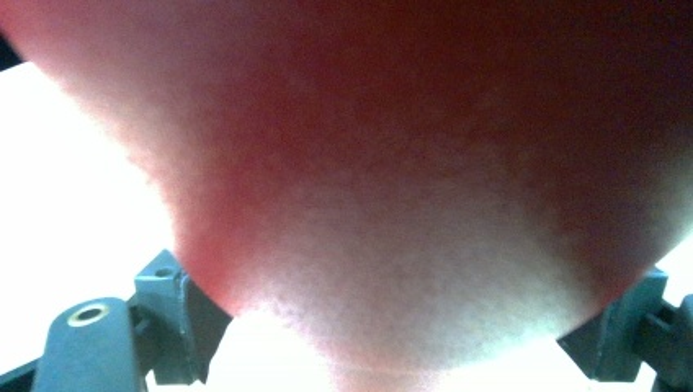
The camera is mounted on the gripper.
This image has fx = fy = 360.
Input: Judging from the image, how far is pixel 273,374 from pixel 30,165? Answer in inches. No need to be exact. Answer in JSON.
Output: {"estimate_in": 11}
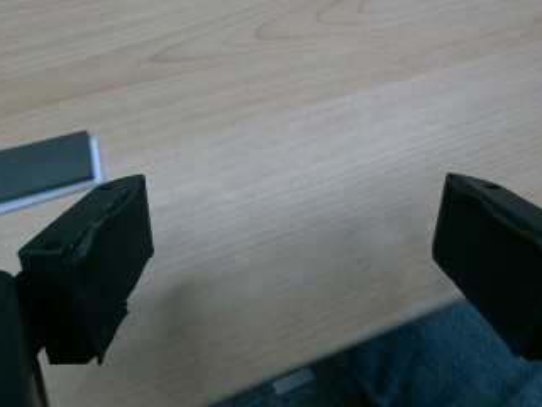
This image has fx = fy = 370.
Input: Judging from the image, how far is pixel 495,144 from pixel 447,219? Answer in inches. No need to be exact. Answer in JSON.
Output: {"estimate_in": 3}
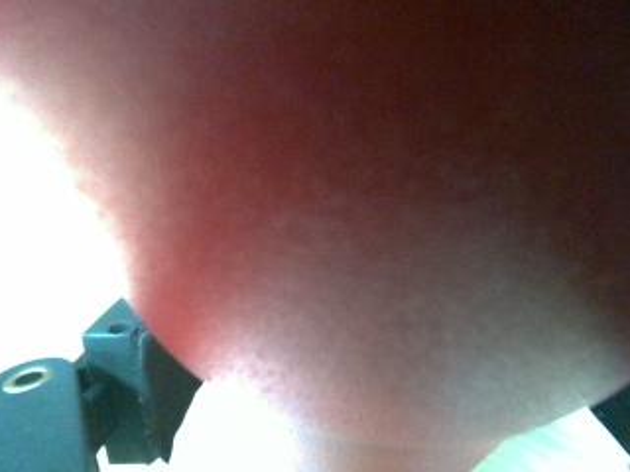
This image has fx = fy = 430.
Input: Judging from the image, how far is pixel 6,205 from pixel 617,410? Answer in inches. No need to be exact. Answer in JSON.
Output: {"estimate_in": 12}
